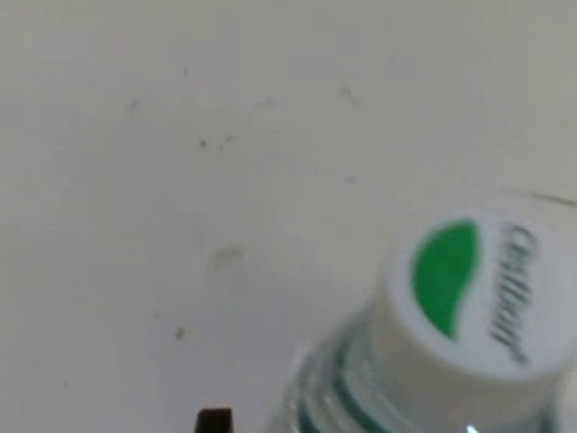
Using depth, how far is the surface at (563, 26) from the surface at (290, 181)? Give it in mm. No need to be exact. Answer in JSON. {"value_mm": 170}
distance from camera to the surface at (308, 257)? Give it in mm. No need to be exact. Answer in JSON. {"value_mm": 372}
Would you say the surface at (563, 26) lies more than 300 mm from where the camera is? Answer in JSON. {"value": true}
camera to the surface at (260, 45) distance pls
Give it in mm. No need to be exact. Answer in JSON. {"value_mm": 450}
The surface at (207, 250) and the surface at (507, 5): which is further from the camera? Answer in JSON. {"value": "surface at (507, 5)"}
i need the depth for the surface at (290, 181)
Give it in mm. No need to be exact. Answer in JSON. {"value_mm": 397}
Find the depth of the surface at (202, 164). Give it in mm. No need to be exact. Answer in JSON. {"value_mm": 401}
